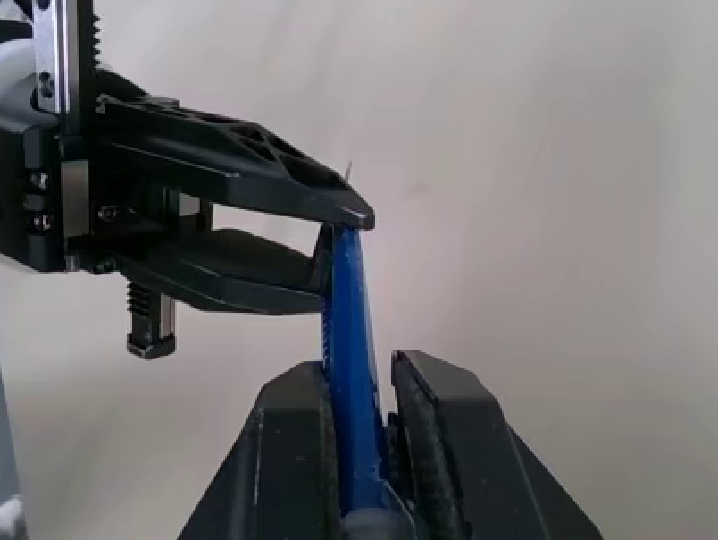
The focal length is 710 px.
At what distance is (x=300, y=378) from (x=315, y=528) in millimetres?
26

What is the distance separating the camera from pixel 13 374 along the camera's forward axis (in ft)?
1.116

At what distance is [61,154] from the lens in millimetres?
155

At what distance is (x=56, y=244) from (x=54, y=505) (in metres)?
0.174

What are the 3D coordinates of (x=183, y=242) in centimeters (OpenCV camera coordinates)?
(-4.3, -0.7, 16.9)

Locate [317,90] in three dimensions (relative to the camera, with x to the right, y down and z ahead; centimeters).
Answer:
(-2.2, -9.4, 37.6)

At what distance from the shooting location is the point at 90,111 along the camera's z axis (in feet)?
0.533

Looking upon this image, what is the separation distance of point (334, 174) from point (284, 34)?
0.298 meters

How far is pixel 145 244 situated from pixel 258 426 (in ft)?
0.358

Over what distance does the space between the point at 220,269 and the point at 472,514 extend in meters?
0.109

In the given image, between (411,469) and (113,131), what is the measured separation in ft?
0.416

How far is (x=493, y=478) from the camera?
0.066 meters

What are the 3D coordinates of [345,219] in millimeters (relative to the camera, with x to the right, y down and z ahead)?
(-3, -10, 142)

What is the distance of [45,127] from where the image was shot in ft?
0.498

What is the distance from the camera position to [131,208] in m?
0.171

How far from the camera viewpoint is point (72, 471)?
11.53 inches

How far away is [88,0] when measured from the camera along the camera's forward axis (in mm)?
157

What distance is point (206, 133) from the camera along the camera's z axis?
15.7cm
